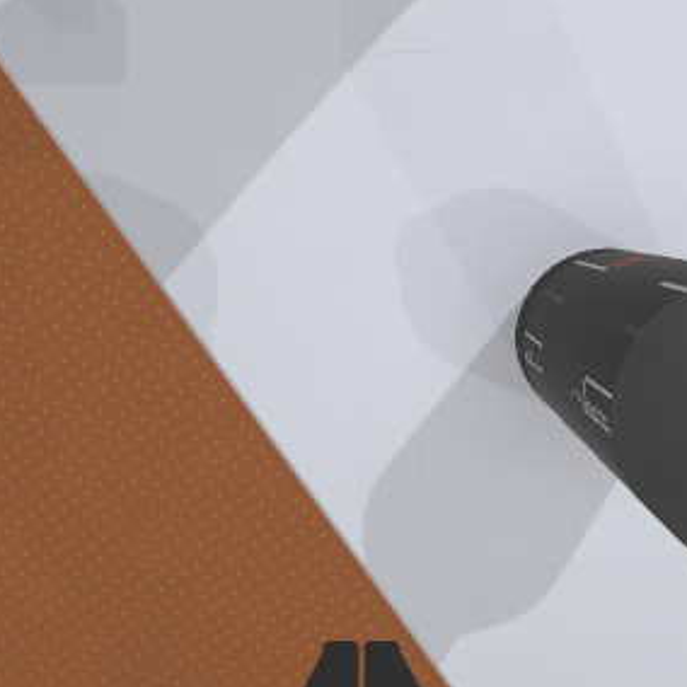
Q: Where is the point at <649, 8> vertically relative to where my hand is pointing, in the wrist camera image? Tell me briefly.
A: Moving 13.8 cm up aligns it.
Q: If the gripper were to line up with the point at <649, 8>, would it shift left or right? Tell me briefly.
A: Right, no doubt.
Q: How far forward, along the gripper's axis, is the point at <649, 8> from the tips of the jaws? Tell me briefly.
A: 16.2 cm or so.
